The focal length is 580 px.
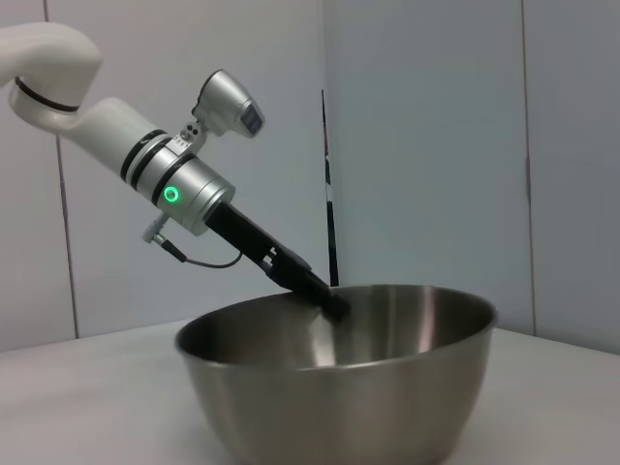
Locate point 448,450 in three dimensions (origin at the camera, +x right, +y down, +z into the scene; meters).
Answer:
(0.086, 0.142, 0.387)

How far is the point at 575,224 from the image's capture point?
63.2 cm

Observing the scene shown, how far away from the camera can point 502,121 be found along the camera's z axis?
69.1 cm

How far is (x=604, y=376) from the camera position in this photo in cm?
54.6

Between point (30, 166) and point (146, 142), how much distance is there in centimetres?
30.5

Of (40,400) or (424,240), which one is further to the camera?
(424,240)

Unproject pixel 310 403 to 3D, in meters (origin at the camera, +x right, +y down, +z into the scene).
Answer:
(-0.003, 0.096, 0.333)

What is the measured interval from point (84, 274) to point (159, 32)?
1.108 feet

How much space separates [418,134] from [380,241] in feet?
0.596

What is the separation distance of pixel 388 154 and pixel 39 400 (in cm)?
54.8

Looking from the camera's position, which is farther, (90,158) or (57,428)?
(90,158)

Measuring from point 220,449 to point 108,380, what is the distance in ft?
0.711

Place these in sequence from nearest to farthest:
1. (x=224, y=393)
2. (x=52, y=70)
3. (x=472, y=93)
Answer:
(x=224, y=393) < (x=52, y=70) < (x=472, y=93)

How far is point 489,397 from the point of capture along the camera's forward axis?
0.510 m

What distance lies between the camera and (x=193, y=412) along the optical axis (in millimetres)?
515

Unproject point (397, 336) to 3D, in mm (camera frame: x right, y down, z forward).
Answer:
(70, 89, 508)

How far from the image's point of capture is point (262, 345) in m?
0.512

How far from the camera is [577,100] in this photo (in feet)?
2.006

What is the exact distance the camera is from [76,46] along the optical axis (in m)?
0.475

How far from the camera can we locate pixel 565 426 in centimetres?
44.8

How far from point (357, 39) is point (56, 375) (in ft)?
2.000

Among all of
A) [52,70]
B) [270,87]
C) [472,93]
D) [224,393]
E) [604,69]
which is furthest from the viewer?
[270,87]
